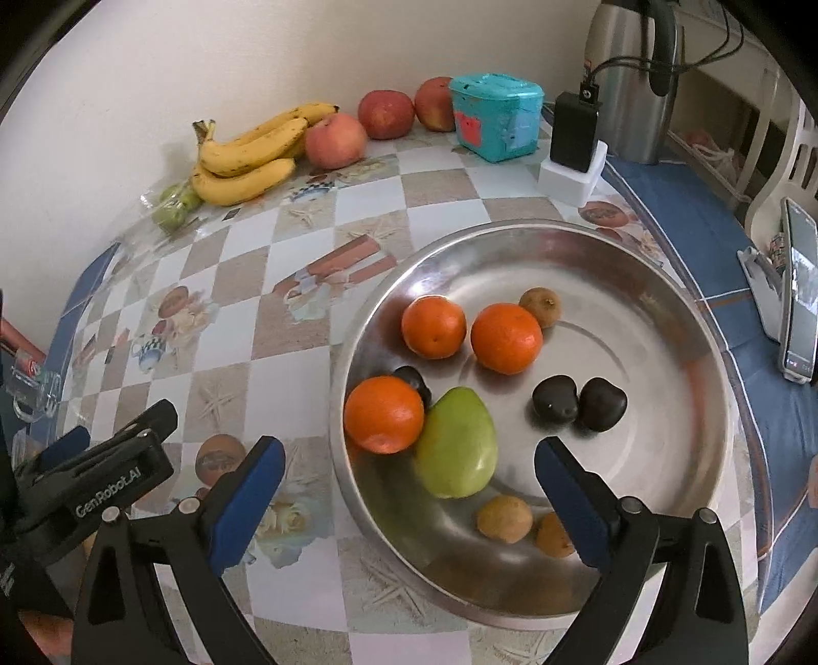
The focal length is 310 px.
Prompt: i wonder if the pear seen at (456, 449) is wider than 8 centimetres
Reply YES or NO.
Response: NO

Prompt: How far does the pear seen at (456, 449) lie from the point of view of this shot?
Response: The pear seen at (456, 449) sits about 13.2 centimetres away.

